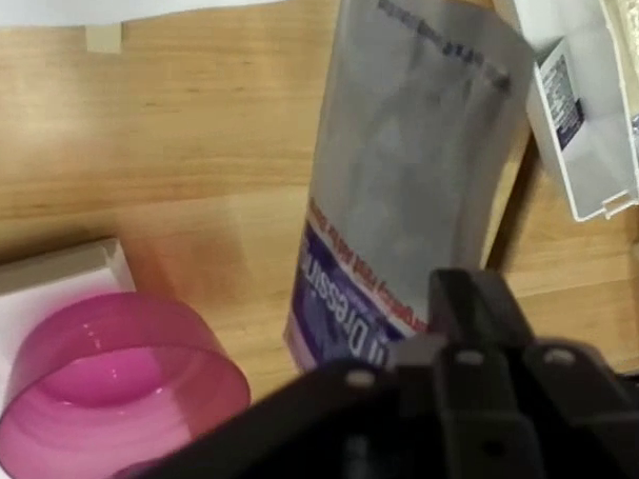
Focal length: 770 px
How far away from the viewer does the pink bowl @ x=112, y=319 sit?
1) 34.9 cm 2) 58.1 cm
1
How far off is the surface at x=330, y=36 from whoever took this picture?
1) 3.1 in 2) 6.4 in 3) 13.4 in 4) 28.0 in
3
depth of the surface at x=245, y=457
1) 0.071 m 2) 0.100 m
2
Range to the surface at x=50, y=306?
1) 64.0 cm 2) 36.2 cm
2
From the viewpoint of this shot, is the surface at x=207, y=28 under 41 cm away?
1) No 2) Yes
2
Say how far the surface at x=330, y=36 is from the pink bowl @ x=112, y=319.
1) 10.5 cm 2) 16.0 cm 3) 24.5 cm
2
